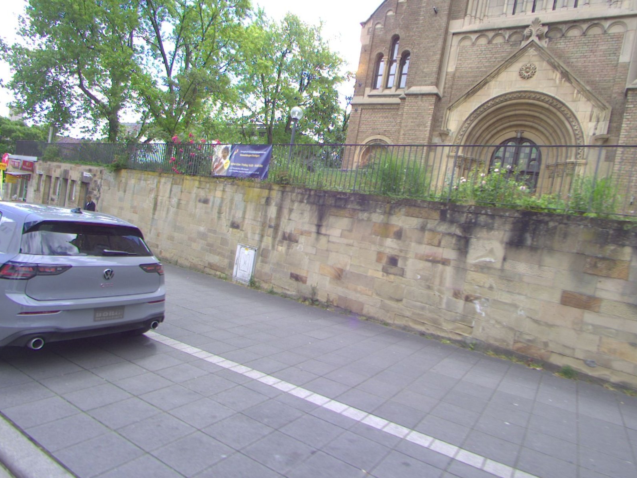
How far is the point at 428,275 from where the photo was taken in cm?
659

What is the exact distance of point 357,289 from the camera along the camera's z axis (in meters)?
7.57

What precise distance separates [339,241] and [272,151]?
3.20 metres

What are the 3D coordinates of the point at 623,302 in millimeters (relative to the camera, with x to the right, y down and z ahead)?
(3892, 783, 4779)

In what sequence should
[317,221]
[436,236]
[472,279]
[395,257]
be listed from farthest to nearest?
[317,221]
[395,257]
[436,236]
[472,279]

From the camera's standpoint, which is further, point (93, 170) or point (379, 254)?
point (93, 170)

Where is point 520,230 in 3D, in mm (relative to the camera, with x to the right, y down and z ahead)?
(3015, -116, 5691)

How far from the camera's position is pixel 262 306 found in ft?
25.0

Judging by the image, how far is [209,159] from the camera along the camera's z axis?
1253cm

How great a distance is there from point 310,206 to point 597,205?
524cm

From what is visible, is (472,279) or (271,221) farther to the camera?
(271,221)

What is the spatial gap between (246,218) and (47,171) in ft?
56.4

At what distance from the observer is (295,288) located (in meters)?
8.74

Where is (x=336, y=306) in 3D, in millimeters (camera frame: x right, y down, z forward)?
(370, 1323, 7889)

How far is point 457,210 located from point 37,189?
948 inches

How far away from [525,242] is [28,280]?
589 centimetres

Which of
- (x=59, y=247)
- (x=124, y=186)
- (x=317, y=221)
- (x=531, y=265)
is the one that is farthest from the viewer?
(x=124, y=186)

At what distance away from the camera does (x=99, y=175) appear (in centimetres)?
1665

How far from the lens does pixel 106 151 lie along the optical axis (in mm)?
16987

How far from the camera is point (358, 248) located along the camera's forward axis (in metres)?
7.62

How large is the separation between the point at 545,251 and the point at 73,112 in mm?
29466

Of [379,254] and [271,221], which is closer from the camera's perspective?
[379,254]

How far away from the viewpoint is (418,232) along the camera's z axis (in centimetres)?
680
